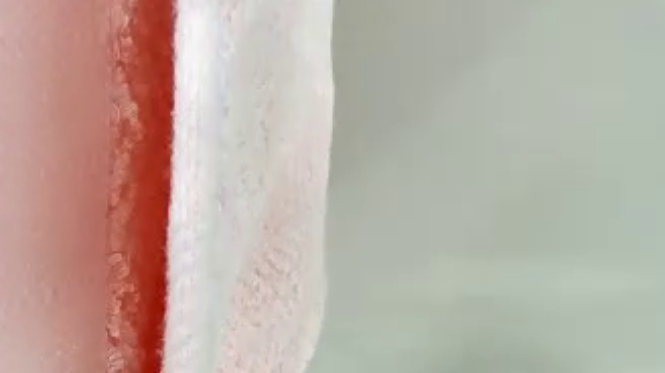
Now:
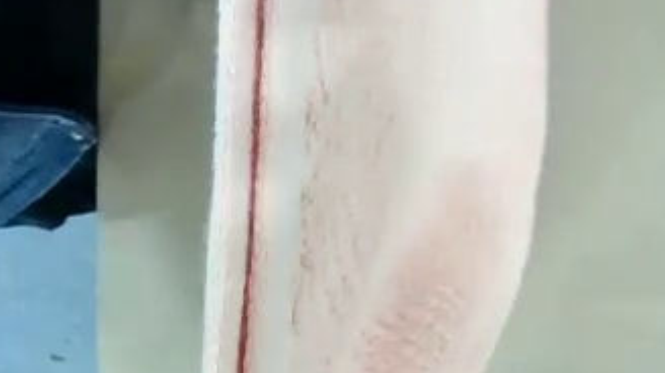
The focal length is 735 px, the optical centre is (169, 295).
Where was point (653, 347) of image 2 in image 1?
[569, 294]
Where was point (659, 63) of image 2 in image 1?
out of view
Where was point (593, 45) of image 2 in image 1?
out of view
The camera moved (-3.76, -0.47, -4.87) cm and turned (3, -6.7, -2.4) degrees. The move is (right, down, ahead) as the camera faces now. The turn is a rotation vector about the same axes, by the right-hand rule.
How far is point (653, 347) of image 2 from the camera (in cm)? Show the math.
Match in image 1: (569, 294)
Lens distortion: too large to triangulate
Depth ~ 46.2 cm
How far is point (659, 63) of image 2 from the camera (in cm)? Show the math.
Match in image 1: out of view, so can't triangulate
Depth ~ 41.6 cm
